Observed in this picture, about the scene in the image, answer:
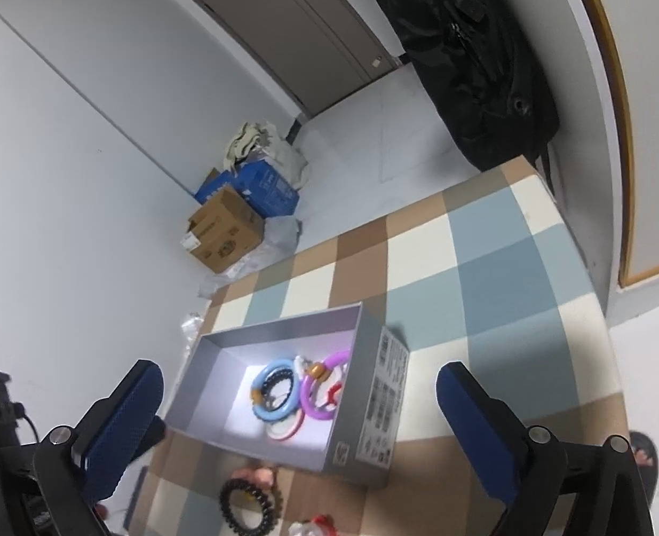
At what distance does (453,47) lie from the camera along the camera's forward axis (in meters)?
0.303

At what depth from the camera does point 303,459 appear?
8.21 inches

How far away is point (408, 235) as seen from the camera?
29.9 centimetres

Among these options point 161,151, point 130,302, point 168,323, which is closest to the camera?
point 130,302

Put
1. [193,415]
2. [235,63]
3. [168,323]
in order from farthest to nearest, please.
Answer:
[235,63]
[168,323]
[193,415]

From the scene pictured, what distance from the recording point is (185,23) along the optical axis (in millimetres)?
1691

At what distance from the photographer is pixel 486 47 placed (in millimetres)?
286

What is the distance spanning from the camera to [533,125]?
32.6 cm

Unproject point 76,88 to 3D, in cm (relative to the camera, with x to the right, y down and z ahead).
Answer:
(-108.7, -79.9, 95.9)

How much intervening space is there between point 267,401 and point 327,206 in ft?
3.860

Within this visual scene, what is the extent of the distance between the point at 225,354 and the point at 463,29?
0.438 metres

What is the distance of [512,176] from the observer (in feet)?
0.823

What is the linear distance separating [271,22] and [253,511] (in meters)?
2.614

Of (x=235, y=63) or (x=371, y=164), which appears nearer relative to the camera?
(x=371, y=164)

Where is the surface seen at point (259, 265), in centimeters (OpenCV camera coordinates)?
(-25.1, -0.8, 116.8)

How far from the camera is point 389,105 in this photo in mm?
1709

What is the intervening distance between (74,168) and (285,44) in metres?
1.805

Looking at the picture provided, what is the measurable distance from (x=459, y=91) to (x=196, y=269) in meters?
1.220

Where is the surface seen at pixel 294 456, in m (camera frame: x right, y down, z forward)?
(-0.024, 0.140, 0.215)

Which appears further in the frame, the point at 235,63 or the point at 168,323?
the point at 235,63

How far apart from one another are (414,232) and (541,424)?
202 millimetres

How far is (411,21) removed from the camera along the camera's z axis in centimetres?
29.7

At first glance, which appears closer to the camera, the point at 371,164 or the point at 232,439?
the point at 232,439
